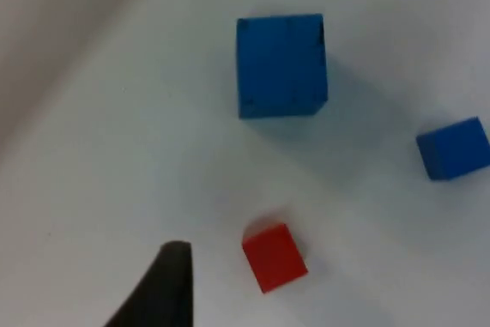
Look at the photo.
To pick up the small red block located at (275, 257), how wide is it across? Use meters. 0.027 m
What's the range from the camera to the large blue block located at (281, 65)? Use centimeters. 28.8 cm
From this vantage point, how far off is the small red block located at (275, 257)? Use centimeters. 29.5 cm
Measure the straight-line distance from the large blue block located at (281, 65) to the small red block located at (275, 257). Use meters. 0.108 m
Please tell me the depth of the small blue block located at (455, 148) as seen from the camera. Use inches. 11.9 in
